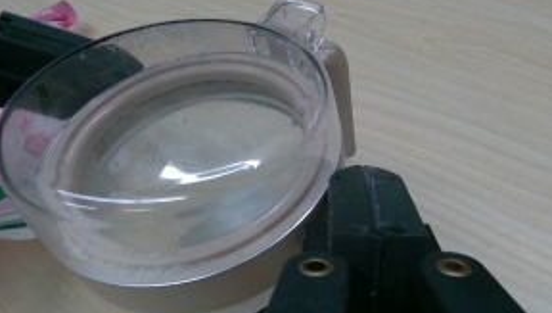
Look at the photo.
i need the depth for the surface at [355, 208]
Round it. 0.08 m.
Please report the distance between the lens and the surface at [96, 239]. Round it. 0.09 m.
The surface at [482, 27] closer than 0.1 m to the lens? No.
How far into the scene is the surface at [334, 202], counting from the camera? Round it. 0.09 m.
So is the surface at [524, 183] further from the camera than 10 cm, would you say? Yes.
